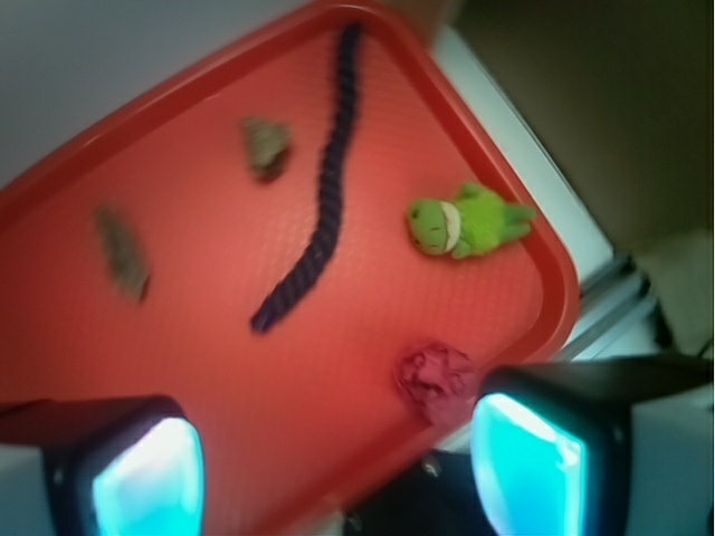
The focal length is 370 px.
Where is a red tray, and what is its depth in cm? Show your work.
Pixel: (302, 418)
Opposite edges: (130, 103), (393, 474)
Size in pixels = √((393 − 130)² + (474 − 103)²) = 455 px
Actual size ≈ 30.3 cm
Distance = focal length × actual size / size in pixels = 370 × 30.3 / 455 = 24.6 cm
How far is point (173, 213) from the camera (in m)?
0.251
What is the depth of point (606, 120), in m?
0.210
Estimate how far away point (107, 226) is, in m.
0.246
